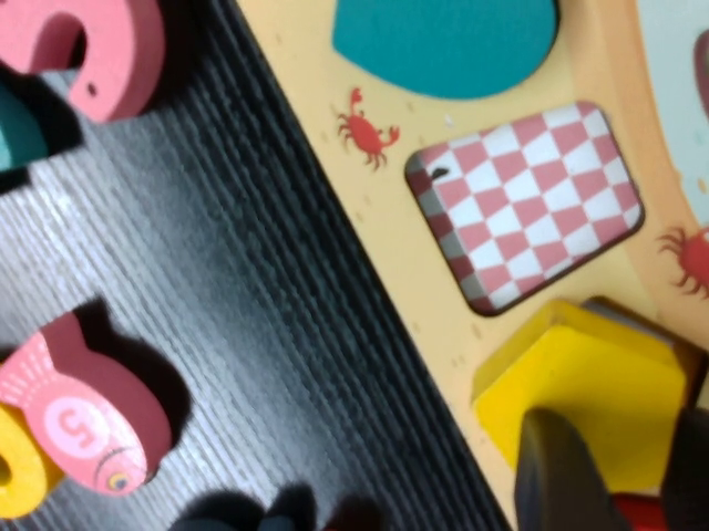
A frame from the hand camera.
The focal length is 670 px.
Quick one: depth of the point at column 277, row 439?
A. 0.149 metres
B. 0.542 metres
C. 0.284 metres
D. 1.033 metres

A

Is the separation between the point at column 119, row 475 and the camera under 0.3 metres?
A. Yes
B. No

A

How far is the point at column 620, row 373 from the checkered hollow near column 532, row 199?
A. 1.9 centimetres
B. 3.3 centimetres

B

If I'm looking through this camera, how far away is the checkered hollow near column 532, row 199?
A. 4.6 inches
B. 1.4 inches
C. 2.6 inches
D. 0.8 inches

A

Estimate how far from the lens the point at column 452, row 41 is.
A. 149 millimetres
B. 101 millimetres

B

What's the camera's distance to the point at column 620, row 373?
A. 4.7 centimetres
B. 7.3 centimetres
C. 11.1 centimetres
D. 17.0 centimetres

C

